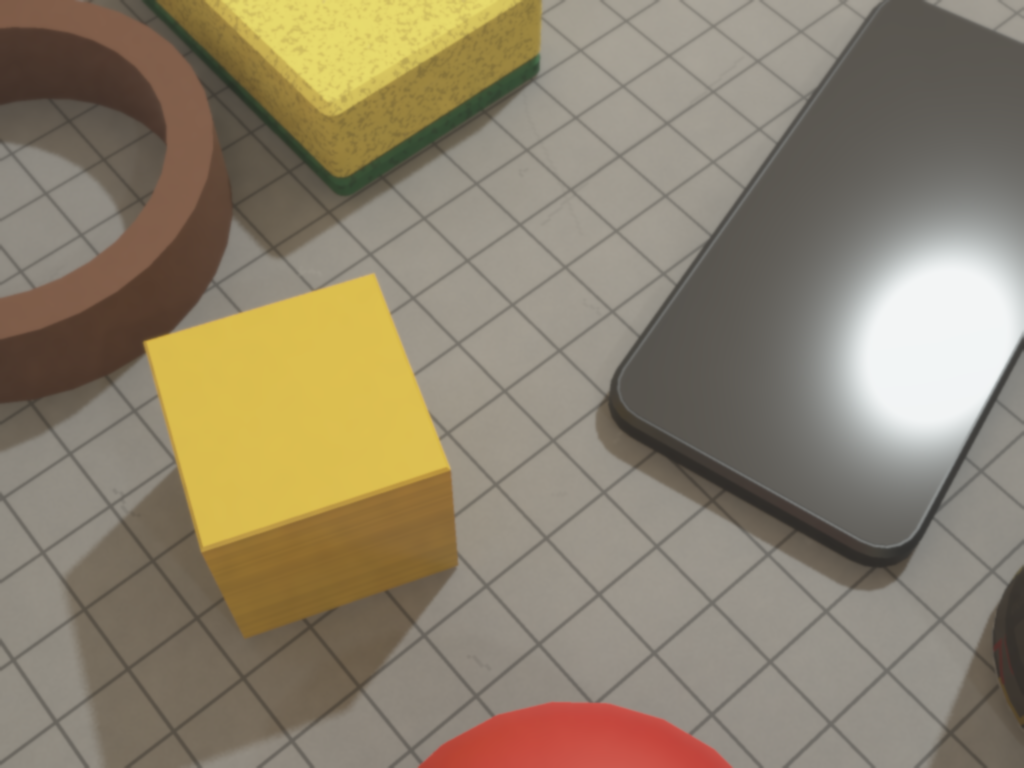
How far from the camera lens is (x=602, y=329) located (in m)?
0.293

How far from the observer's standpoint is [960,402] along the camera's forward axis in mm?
275

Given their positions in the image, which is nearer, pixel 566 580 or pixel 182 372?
pixel 182 372

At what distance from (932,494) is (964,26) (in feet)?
0.429

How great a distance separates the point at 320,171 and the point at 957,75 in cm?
15.4

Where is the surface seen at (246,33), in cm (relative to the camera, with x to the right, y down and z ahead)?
(-5.9, -7.8, 29.7)

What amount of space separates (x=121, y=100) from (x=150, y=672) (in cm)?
14.1

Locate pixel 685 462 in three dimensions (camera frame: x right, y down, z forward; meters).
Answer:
(0.036, 0.016, 0.273)

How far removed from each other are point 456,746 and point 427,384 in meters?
0.104

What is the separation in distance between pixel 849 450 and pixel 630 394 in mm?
46

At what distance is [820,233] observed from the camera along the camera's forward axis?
0.297 metres

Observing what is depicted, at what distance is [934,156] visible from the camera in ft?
1.010

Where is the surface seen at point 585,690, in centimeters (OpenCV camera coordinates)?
(1.4, 5.8, 25.3)

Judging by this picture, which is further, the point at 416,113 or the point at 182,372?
the point at 416,113

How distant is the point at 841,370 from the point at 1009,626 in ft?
0.206

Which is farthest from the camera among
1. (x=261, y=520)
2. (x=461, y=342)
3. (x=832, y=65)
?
(x=832, y=65)

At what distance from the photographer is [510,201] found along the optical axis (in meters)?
0.311

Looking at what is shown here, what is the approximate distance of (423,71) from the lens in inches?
11.68

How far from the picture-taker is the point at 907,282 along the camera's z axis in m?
0.290

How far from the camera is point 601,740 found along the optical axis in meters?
0.190

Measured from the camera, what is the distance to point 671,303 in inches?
11.31

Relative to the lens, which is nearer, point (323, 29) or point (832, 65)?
point (323, 29)

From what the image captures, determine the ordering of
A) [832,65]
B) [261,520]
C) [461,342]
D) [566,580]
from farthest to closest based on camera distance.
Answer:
[832,65] → [461,342] → [566,580] → [261,520]
